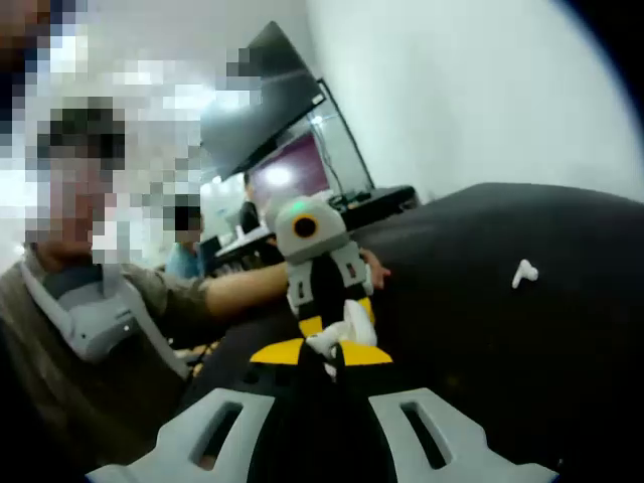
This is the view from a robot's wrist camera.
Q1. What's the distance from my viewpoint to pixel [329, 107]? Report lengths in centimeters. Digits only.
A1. 206.9

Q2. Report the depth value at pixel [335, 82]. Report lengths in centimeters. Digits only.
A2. 159.0

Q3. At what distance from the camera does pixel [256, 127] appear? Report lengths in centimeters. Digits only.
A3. 62.6

